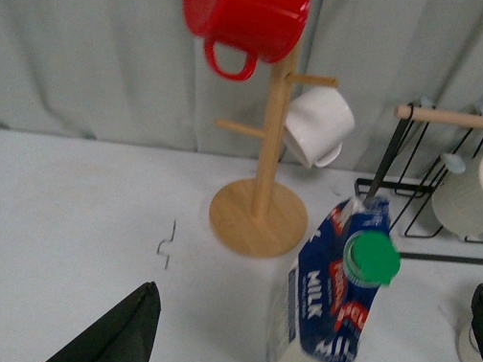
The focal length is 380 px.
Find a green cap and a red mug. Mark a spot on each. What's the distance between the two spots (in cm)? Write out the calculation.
Green cap: pixel (375, 257), depth ≈ 21.8 cm
Red mug: pixel (249, 11), depth ≈ 25.7 cm
Difference across the image ≈ 17.7 cm
Depth difference = 25.7 − 21.8 = 3.9 cm
Total distance = √(difference across the image² + depth difference²) = √(17.7² + 3.9²) = 18.1 cm
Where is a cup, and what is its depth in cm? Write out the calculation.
Position in the image: (319, 116)
Edge pixels: (288, 147), (348, 107)
Span in the image = √((348 − 288)² + (147 − 107)²) = 72 px
True span ≈ 7.5 cm
Depth = focal length × true span ÷ span in the image = 380 × 7.5 ÷ 72 = 39.6 cm
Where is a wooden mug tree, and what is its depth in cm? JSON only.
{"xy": [258, 216], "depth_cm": 47.8}
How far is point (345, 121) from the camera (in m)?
0.400
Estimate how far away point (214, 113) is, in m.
0.484
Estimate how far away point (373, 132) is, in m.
0.509
